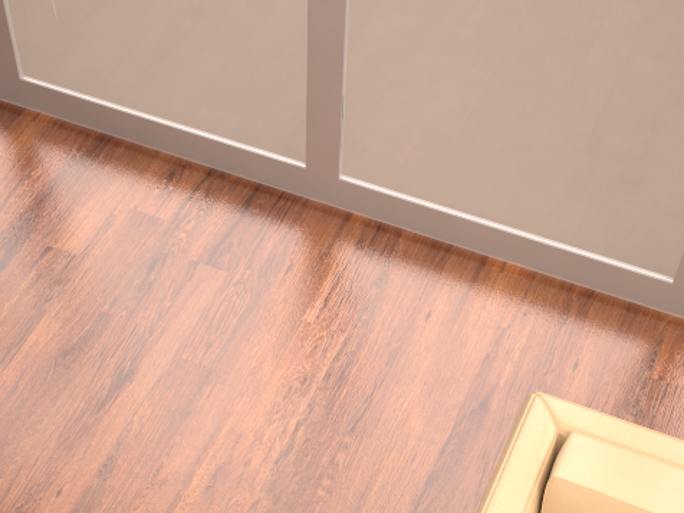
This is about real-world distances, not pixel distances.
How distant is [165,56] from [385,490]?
1.33 meters

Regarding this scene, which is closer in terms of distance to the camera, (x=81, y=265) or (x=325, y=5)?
(x=325, y=5)

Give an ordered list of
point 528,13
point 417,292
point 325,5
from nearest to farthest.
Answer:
point 528,13, point 325,5, point 417,292

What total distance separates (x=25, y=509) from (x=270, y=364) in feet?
2.37

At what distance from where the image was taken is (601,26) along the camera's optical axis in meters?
2.88

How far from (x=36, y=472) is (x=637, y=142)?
1.62 m

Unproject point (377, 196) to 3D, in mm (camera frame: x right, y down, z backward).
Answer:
(94, -161, -3503)

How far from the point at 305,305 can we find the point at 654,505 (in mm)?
1512

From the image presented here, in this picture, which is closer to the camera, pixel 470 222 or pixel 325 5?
pixel 325 5

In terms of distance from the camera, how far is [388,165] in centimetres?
342

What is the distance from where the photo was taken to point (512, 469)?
2081 mm

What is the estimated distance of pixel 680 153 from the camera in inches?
119

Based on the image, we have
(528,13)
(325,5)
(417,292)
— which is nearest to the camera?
(528,13)

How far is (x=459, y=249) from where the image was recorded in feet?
11.6

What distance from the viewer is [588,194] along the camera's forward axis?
3.21m

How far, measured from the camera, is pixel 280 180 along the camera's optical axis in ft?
11.9

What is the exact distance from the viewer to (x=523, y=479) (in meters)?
2.07

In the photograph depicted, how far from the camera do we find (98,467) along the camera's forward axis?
2.99 meters

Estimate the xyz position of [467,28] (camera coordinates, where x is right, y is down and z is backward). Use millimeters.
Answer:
(287, -519, -3024)

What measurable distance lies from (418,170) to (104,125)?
0.99 metres

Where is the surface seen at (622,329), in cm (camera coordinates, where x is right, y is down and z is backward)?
(73, 19, -334)

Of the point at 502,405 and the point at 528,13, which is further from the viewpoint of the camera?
the point at 502,405

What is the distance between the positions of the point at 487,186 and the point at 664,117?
52 cm
